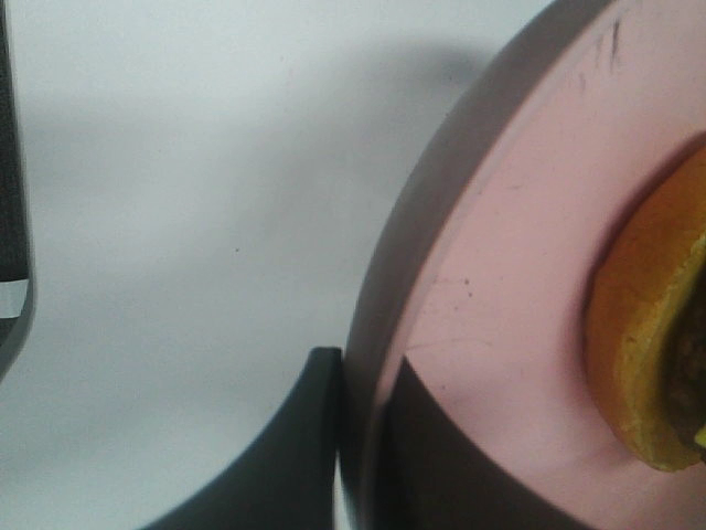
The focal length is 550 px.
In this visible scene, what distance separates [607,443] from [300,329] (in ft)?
0.475

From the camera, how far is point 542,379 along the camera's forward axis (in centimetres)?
13.2

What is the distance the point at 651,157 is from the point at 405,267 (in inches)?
2.91

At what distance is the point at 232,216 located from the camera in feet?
0.720

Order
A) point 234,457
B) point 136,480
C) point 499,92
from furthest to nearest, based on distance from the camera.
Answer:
point 234,457
point 136,480
point 499,92

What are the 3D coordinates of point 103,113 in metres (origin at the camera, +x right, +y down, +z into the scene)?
(-0.081, -0.042, 0.180)

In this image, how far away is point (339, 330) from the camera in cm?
27.3

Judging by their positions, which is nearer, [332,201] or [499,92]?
[499,92]

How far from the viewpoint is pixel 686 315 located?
12.9 cm

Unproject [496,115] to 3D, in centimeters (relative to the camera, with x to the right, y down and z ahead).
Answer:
(2.1, -1.8, 7.9)

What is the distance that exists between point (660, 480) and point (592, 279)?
70 millimetres

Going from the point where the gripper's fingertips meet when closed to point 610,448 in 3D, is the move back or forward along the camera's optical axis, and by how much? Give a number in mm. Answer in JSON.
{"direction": "forward", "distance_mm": 28}

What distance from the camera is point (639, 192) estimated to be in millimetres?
127

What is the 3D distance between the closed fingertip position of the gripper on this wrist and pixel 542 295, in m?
0.047

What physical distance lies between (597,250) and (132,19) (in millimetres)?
153

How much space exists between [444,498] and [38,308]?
17.4cm

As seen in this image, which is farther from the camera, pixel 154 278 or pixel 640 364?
pixel 154 278

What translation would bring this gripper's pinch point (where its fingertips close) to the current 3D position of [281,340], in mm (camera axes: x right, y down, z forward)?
(-33, 13, 134)

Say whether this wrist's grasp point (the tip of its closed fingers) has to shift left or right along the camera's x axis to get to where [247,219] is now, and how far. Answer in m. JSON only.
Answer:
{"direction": "left", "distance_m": 0.043}

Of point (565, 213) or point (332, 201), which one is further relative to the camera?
point (332, 201)

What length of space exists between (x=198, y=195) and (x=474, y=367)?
13.1 cm

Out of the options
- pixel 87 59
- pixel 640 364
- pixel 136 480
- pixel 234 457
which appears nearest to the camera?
pixel 640 364

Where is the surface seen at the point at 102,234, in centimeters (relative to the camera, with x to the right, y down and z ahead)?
(-8.8, -0.3, 19.4)

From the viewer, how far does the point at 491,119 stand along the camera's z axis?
80 mm

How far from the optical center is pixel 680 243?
0.122m

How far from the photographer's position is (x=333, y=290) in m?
0.262

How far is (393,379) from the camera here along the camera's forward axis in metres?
0.087
